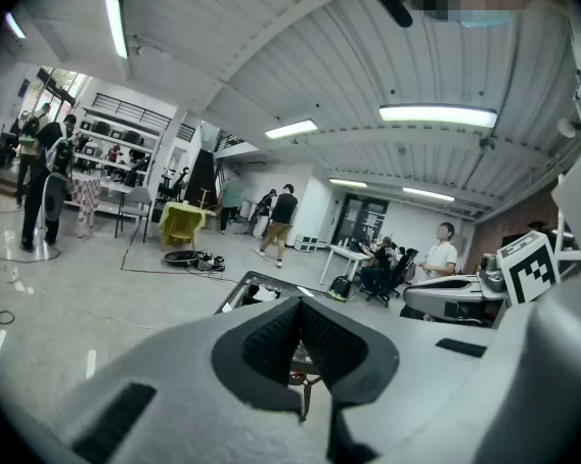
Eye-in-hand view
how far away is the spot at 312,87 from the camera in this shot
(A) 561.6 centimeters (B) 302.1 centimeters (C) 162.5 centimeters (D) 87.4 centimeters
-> C
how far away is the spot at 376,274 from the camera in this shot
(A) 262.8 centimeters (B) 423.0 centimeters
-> A
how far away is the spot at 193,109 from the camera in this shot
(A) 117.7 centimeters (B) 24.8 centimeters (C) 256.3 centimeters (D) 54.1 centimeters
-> C
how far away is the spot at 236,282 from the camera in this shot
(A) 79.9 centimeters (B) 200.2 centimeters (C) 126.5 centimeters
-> B
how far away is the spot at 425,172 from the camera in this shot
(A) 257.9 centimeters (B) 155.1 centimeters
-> A
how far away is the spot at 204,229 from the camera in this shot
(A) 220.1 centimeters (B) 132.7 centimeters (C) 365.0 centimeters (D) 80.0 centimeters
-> C
